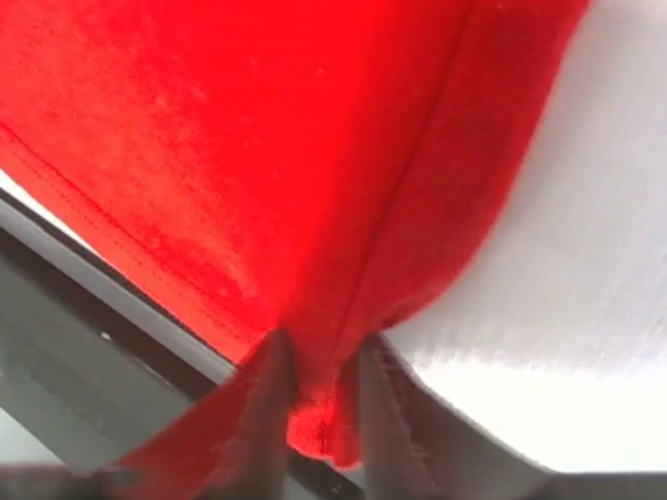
The Euclidean distance from the surface at <545, 64> to the surface at <58, 42> measures 11 centimetres.
The range from the camera to the surface at <543, 262> is 11 centimetres.
Measured from the camera, the surface at <545, 64> is 10 centimetres away.
From where the picture was taken, the surface at <220, 128> is about 14 centimetres away.
The depth of the surface at <58, 42> is 15 centimetres.
